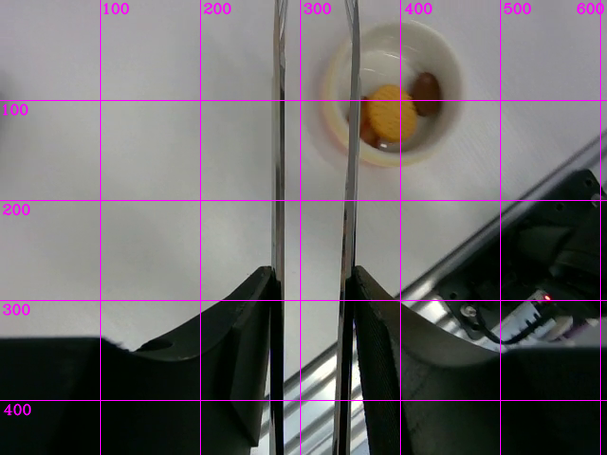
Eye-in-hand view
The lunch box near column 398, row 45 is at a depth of 32 cm.
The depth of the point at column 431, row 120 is 32 cm.
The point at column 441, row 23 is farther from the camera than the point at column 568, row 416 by 31 cm.
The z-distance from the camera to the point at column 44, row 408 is 3 cm.
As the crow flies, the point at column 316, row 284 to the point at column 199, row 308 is 11 cm.
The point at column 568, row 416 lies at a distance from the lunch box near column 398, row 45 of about 34 cm.
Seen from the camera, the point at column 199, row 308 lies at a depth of 33 cm.
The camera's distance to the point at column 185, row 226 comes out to 32 cm.
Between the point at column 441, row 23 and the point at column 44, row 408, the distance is 40 cm.
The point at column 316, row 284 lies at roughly 34 cm from the camera.
